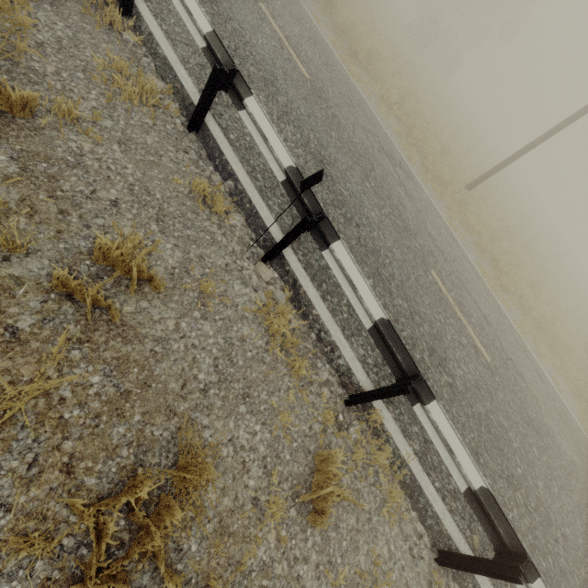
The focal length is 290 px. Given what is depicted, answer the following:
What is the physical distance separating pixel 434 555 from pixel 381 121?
446 inches

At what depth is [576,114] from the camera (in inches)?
391

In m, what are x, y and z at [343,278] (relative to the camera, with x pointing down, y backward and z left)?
(-0.18, -3.40, -0.57)

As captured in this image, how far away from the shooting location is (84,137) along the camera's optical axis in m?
2.96

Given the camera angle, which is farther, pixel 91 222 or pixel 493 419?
pixel 493 419

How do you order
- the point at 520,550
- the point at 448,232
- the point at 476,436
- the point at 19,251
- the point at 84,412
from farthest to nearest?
the point at 448,232 → the point at 476,436 → the point at 520,550 → the point at 19,251 → the point at 84,412

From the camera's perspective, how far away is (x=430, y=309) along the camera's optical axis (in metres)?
5.46

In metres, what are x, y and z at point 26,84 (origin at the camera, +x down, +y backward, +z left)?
(-2.00, -2.82, 2.57)

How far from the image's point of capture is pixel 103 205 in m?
2.77

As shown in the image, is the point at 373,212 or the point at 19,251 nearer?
the point at 19,251

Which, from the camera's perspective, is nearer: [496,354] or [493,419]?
[493,419]

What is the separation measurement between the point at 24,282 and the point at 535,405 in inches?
355

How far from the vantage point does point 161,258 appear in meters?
2.90

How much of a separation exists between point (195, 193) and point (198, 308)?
4.83 ft

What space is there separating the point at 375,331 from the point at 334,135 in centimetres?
477

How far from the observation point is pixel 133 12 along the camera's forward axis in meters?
4.15

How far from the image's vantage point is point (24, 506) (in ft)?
5.61

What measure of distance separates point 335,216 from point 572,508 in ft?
22.9

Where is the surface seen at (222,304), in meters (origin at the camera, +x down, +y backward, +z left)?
(0.11, -3.10, 0.75)

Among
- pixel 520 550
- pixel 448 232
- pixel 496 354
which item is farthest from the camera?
pixel 448 232

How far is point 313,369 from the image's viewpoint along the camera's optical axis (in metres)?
3.47

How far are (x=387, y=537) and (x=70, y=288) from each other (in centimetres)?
385

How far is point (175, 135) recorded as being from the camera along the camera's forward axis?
3.74 meters
